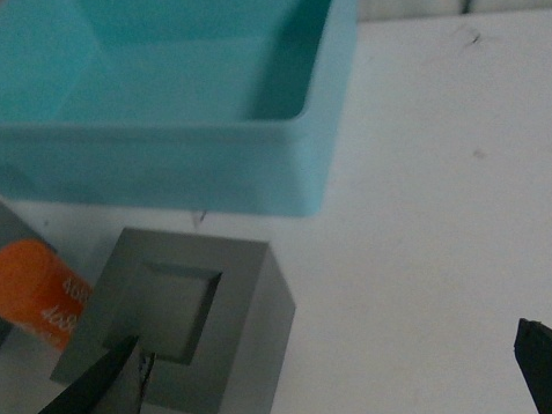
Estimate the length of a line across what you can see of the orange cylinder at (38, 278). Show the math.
Physical size: about 4.6 cm
Opposite edges: (14, 324), (53, 252)
Size in pixels = sqrt((53 - 14)^2 + (324 - 252)^2) = 82 px
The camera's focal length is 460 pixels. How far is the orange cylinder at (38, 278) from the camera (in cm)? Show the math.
Depth = focal length * physical size / size in pixels = 460 * 4.6 / 82 = 25.8 cm
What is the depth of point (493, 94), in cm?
37.4
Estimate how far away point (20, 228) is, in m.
0.337
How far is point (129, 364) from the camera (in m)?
0.091
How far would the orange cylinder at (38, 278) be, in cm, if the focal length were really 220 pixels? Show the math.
Depth = focal length * physical size / size in pixels = 220 * 4.6 / 82 = 12.3 cm
